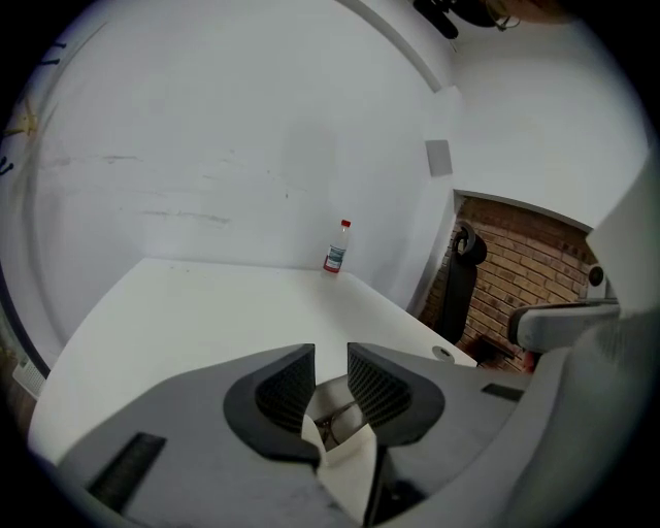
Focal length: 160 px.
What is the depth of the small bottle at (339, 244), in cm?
59.8
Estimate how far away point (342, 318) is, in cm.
38.8
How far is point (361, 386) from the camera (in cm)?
8.5
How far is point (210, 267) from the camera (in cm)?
41.2
